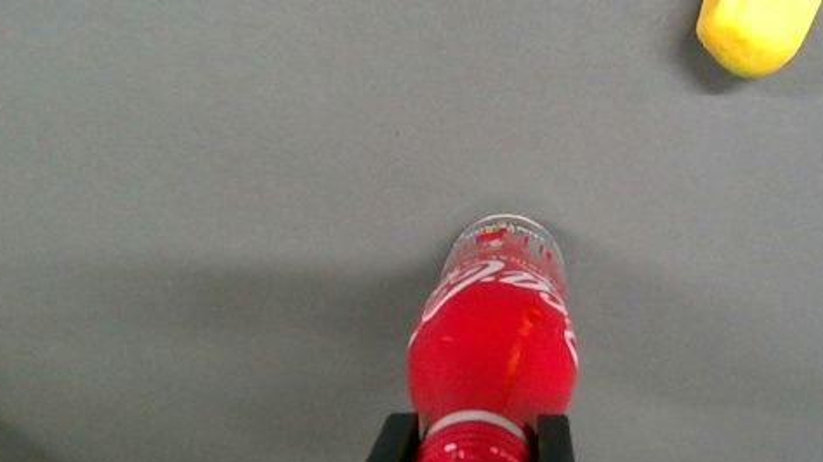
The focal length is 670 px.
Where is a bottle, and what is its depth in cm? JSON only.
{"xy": [492, 344], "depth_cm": 16.9}
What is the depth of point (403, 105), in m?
0.305
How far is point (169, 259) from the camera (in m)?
0.324
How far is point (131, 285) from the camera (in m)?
0.327
